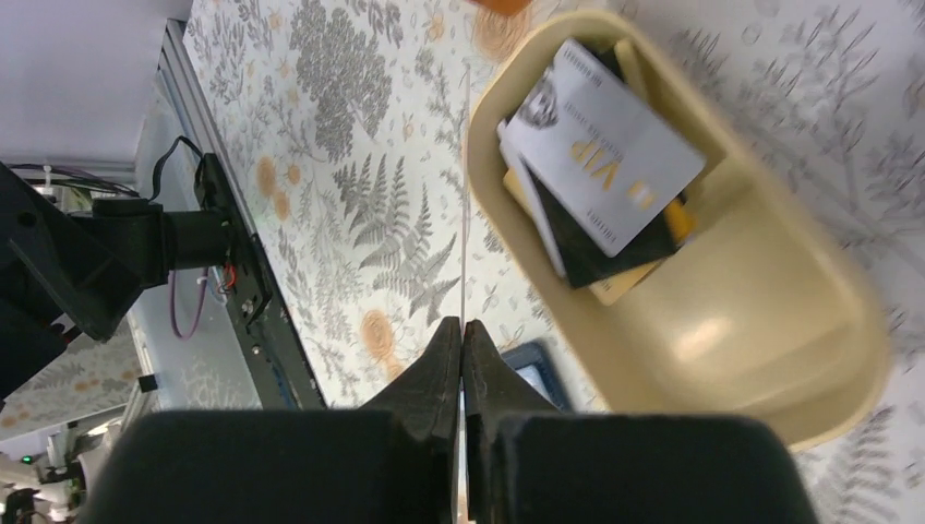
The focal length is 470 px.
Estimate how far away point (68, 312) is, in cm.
27.0
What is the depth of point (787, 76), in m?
0.18
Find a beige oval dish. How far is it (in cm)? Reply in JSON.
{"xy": [743, 333], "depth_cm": 19.6}
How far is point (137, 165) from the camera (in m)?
0.74
